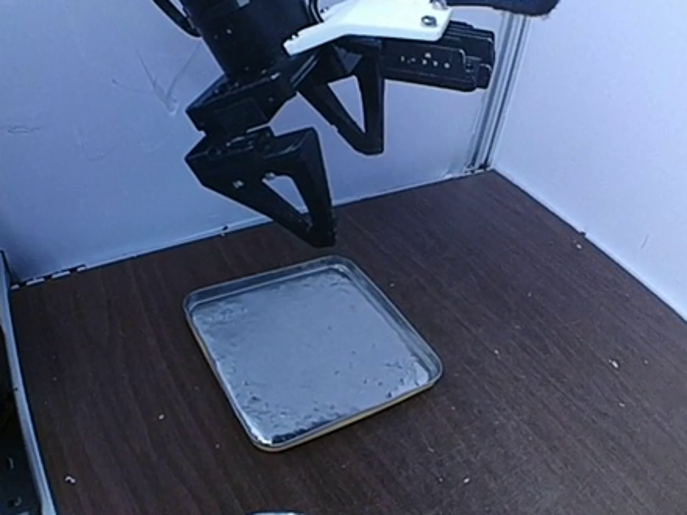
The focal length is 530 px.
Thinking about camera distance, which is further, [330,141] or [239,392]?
[330,141]

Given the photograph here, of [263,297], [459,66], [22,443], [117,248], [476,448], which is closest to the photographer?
[459,66]

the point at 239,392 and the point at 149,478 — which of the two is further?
the point at 239,392

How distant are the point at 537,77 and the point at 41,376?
747 millimetres

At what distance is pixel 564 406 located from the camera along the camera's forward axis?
0.458 m

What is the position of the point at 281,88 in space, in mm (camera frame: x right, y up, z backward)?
(-27, 76, -228)

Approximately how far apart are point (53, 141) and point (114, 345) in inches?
8.60

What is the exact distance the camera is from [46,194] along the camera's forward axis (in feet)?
1.623

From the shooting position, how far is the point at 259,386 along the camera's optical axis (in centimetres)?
42.8

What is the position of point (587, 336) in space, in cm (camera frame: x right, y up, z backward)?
(27.0, -8.6, -53.9)

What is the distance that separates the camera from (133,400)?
0.396m

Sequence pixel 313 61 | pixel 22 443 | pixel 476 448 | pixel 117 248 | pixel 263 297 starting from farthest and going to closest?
pixel 117 248
pixel 263 297
pixel 476 448
pixel 22 443
pixel 313 61

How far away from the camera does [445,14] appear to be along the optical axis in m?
0.220

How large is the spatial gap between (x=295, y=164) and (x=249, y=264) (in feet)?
1.084

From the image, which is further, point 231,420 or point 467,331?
point 467,331

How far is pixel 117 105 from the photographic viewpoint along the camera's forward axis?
19.26 inches

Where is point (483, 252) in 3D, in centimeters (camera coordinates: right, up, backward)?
(17.1, 0.7, -63.5)

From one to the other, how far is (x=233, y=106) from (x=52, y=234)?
0.395 meters

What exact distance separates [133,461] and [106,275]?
0.719ft

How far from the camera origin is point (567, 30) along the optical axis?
0.666 metres

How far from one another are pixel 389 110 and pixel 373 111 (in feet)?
1.279

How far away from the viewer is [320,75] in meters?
0.265

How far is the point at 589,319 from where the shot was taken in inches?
22.21
